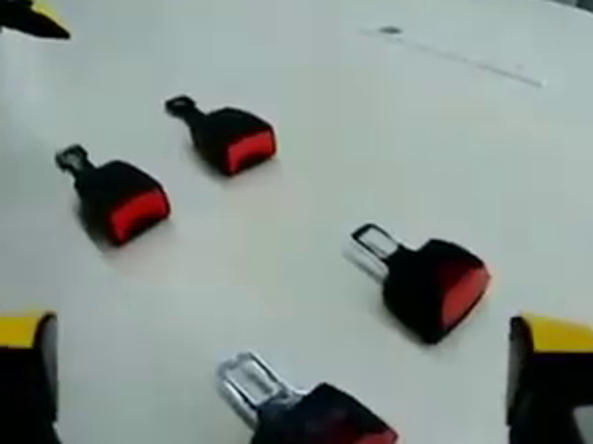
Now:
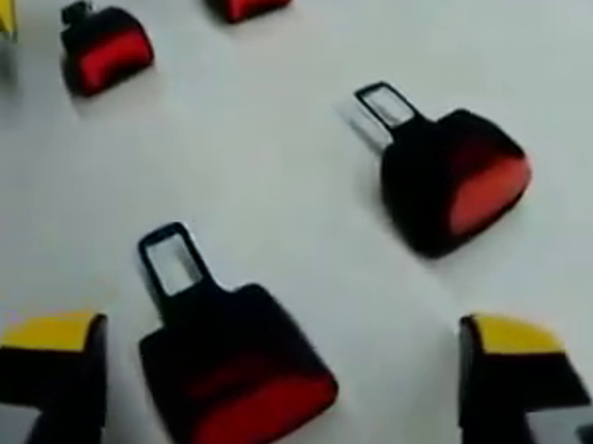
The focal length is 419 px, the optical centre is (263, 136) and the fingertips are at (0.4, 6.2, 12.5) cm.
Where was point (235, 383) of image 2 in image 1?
out of view
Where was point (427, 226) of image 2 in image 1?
[425, 324]
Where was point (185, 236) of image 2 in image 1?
[256, 361]
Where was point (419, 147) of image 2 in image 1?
[411, 272]
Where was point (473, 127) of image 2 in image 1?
[445, 251]
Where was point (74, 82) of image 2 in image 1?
[99, 232]
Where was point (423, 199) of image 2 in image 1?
[419, 305]
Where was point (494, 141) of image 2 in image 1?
[462, 258]
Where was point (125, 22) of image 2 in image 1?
[141, 180]
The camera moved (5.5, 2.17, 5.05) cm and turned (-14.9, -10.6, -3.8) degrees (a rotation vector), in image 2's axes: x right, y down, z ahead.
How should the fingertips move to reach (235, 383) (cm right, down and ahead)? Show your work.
Match in image 1: out of view, so can't triangulate
Estimated depth ≈ 10.1 cm
Right of the camera ≈ -0.8 cm
Down from the camera ≈ 6.8 cm
Offset = (right, down, depth) - fingertips = (-0.8, 6.8, 10.1) - (0.4, 6.2, 12.5) = (-1.2, 0.6, -2.4) cm
Between the fingers? yes
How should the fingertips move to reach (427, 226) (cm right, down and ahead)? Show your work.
Match in image 1: (425, 324)
Lens distortion: too large to triangulate
Estimated depth ≈ 14.1 cm
Right of the camera ≈ 5.9 cm
Down from the camera ≈ 3.3 cm
Offset = (right, down, depth) - fingertips = (5.9, 3.3, 14.1) - (0.4, 6.2, 12.5) = (5.5, -2.9, 1.6) cm
Between the fingers? no
